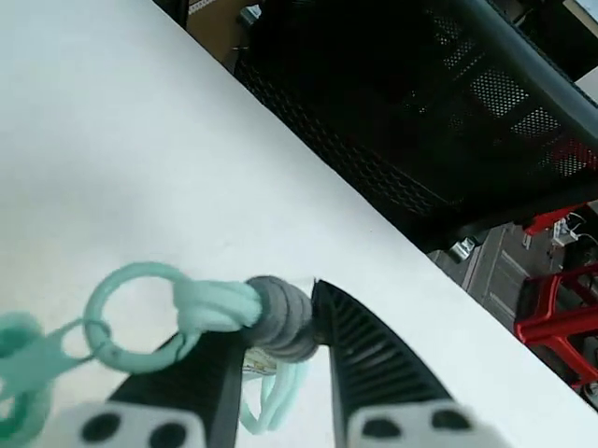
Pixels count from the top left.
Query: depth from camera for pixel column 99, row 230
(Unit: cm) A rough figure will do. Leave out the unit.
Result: 31
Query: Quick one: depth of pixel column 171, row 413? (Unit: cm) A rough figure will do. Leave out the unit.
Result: 8
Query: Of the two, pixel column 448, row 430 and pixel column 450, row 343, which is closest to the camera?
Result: pixel column 448, row 430
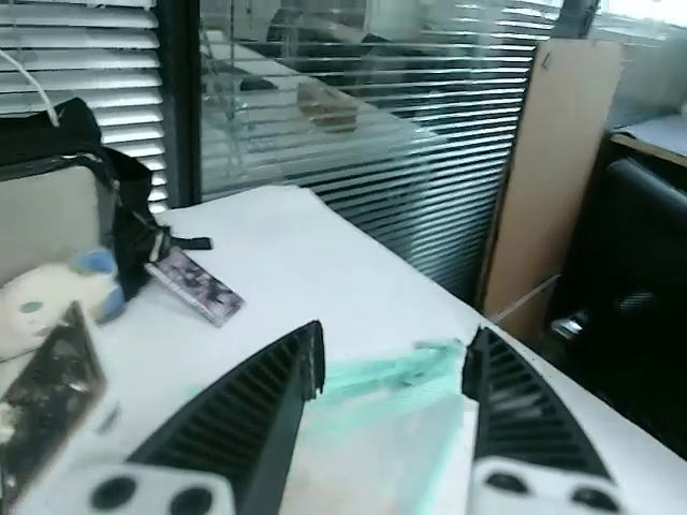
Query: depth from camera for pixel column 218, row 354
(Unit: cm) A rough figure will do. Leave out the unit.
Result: 49
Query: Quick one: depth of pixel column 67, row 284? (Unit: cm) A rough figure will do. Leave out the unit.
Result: 45
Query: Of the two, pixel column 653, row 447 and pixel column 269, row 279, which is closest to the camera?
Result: pixel column 653, row 447
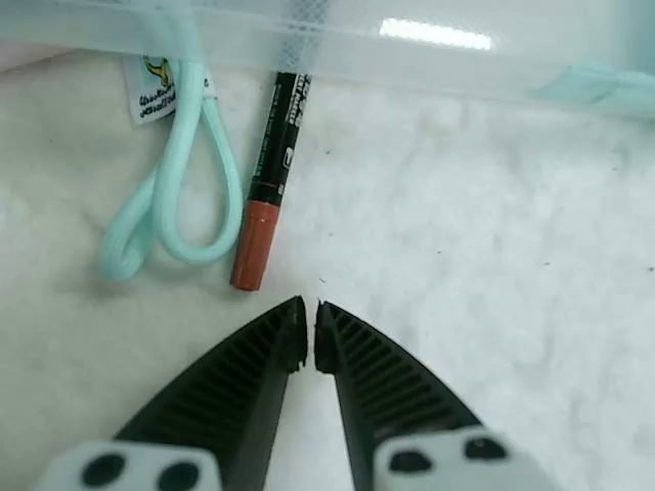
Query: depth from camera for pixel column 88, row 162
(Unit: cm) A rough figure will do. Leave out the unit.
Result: 15
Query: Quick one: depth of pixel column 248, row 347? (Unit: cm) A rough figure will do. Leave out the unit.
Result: 11
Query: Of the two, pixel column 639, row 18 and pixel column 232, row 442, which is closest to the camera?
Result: pixel column 232, row 442
